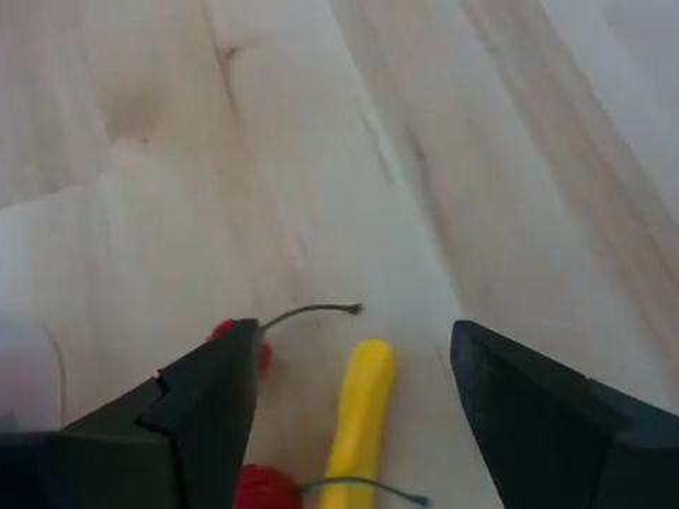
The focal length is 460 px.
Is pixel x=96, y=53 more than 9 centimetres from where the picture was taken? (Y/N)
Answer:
Y
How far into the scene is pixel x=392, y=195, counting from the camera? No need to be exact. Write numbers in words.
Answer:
fifteen centimetres
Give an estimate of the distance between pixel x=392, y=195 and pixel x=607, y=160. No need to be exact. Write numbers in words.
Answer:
seven centimetres
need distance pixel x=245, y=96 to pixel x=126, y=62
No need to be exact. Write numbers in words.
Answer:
five centimetres
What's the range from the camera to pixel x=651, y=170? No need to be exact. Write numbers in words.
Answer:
fifteen centimetres
